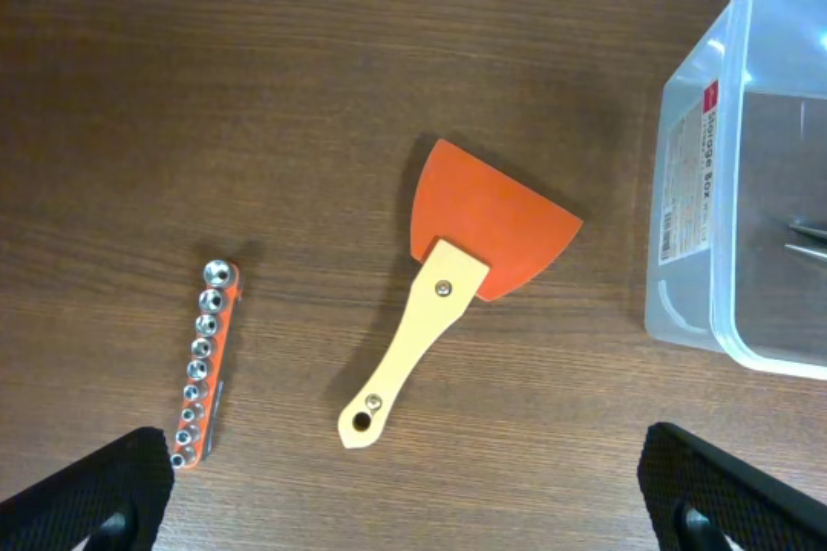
(1) Distance between end-effector fingertips and the orange scraper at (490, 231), in centimeters?
Solution: 20.9
(2) With respect to the gripper, is the wooden handle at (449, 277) located on the left or on the right?
Solution: right
(3) Going 50 cm along the direction the fingers point: short of the narrow orange socket rail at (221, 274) still? (yes/no)
Solution: No.
(4) Is the narrow orange socket rail left or right of the gripper, and by how much, in centimeters? Positive means right.
Solution: -10.8
(5) Advance the TCP 8.2 cm along its approach direction: would it remain short of the wooden handle? (yes/no)
Solution: Yes.
